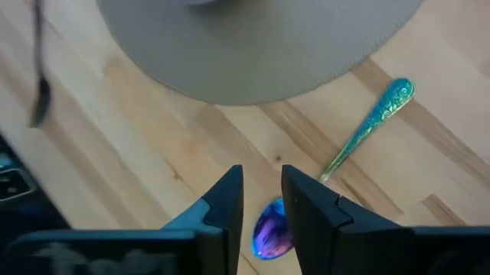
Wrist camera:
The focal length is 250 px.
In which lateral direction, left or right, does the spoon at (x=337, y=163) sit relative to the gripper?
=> To line up with the spoon at (x=337, y=163), the gripper must shift right.
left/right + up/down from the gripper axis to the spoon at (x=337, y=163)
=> The sideways and vertical offset from the gripper's axis to the spoon at (x=337, y=163) is 0.074 metres to the right and 0.048 metres down.
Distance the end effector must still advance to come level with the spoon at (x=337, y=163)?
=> The forward distance from the fingertips along the approach axis to the spoon at (x=337, y=163) is 0.106 metres.
